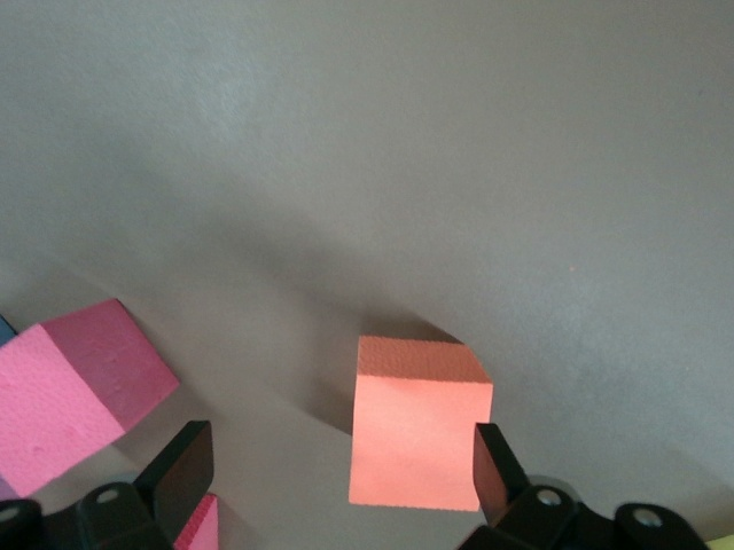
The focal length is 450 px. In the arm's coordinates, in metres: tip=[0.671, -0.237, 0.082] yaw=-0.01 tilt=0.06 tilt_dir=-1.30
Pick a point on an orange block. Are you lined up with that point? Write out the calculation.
Orange block: at (424, 392)
Where the gripper would land: (350, 367)
Offset right in the picture ≈ 0.034 m
Offset up in the picture ≈ 0.009 m, after correcting for the viewing angle (in raw pixels, the point is below the landing spot)
Picture right, in the arm's axes = (cos(yaw), sin(yaw)) = (cos(-0.01), sin(-0.01)) = (1.000, -0.010)
Picture up, in the arm's axes = (-sin(yaw), cos(yaw)) = (0.010, 1.000)
Move = offset right * picture right + offset up * picture up = 0.034 * (1.000, -0.010) + 0.009 * (0.010, 1.000) = (0.034, 0.009) m
Goal = tip + move = (0.671, -0.237) + (0.034, 0.009) = (0.705, -0.228) m
Distance to move = sqrt(0.034^2 + 0.009^2) = 0.035 m
Lined up (within 0.02 m)? 0.035 >= 0.02, so no
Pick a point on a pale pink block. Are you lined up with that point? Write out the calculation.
Pale pink block: at (204, 527)
Where the gripper would land: (350, 367)
Offset right in the picture ≈ -0.083 m
Offset up in the picture ≈ -0.085 m
Picture right, in the arm's axes = (cos(yaw), sin(yaw)) = (cos(-0.01), sin(-0.01)) = (1.000, -0.010)
Picture up, in the arm's axes = (-sin(yaw), cos(yaw)) = (0.010, 1.000)
Move = offset right * picture right + offset up * picture up = -0.083 * (1.000, -0.010) + (-0.085) * (0.010, 1.000) = (-0.084, -0.084) m
Goal = tip + move = (0.671, -0.237) + (-0.084, -0.084) = (0.587, -0.321) m
Distance to move = sqrt((-0.084)^2 + (-0.084)^2) = 0.119 m
Lined up (within 0.02 m)? 0.119 >= 0.02, so no
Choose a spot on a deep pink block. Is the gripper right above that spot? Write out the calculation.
Deep pink block: at (83, 375)
Where the gripper would land: (350, 367)
Offset right in the picture ≈ -0.114 m
Offset up in the picture ≈ 0.019 m
Picture right, in the arm's axes = (cos(yaw), sin(yaw)) = (cos(-0.01), sin(-0.01)) = (1.000, -0.010)
Picture up, in the arm's axes = (-sin(yaw), cos(yaw)) = (0.010, 1.000)
Move = offset right * picture right + offset up * picture up = -0.114 * (1.000, -0.010) + 0.019 * (0.010, 1.000) = (-0.114, 0.020) m
Goal = tip + move = (0.671, -0.237) + (-0.114, 0.020) = (0.557, -0.217) m
Distance to move = sqrt((-0.114)^2 + 0.020^2) = 0.116 m
Lined up (within 0.02 m)? 0.116 >= 0.02, so no
